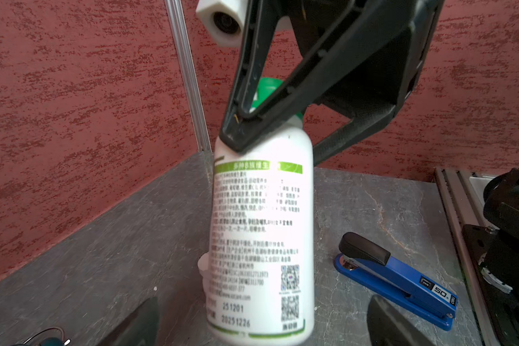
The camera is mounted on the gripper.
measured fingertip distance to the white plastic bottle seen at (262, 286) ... 1.3 centimeters
